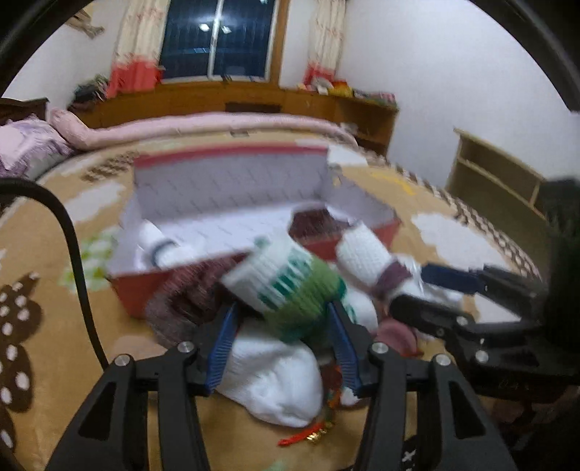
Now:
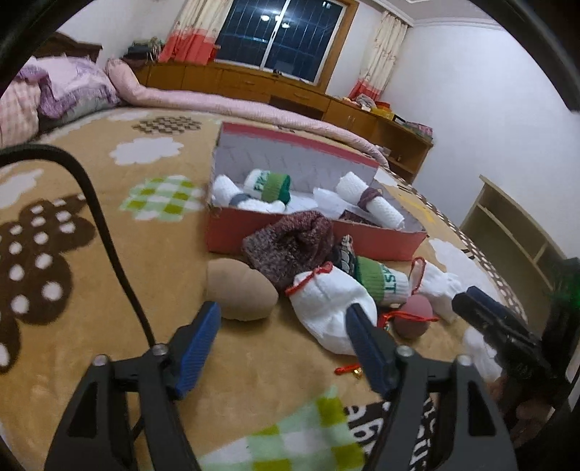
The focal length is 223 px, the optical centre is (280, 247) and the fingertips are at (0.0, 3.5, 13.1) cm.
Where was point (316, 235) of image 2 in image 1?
[206, 293]
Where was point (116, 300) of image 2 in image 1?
[62, 386]
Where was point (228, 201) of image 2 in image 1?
[140, 258]
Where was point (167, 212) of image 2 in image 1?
[97, 278]
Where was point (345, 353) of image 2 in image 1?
[286, 425]
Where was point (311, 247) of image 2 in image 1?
[205, 309]
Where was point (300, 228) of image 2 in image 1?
[184, 289]
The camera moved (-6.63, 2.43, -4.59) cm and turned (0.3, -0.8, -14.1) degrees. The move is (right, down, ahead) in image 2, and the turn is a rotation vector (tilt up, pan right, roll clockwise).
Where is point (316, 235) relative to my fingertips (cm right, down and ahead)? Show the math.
In image 1: (206, 293)
Lens distortion: small
Without the rotation = (206, 293) rotated by (-0.3, 0.8, 14.1) degrees = (200, 275)
Shift in x = 200 - 316 = -116 px
Pixels from centre = 200 - 280 = -80 px
Depth = (focal length * move right - pixels from centre * move ahead) / shift = (223 * (-6.63) - (-80) * (-4.59)) / (-116) = (-1478.49 - 367.2) / (-116) = -1845.69 / (-116) = 15.9 cm
Right of the camera = (x - centre x) * depth / focal length = (316 - 280) * 15.9 / 223 = 2.6 cm
Down from the camera = (y - centre y) * depth / focal length = (235 - 247) * 15.9 / 223 = -0.9 cm
From the fingertips = (right, down, depth) - fingertips = (2.6, -0.9, 15.9) - (0.0, 3.5, 13.1) = (2.6, -4.4, 2.8) cm
Would the fingertips close on that exact spot? no
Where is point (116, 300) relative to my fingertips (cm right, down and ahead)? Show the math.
In image 1: (62, 386)
Lens distortion: too large to triangulate
Estimated depth ~ 12.6 cm
Right of the camera ~ -12.0 cm
Down from the camera ~ 3.9 cm
From the fingertips = (right, down, depth) - fingertips = (-12.0, 3.9, 12.6) - (0.0, 3.5, 13.1) = (-12.0, 0.4, -0.5) cm
Would the fingertips close on that exact spot? no
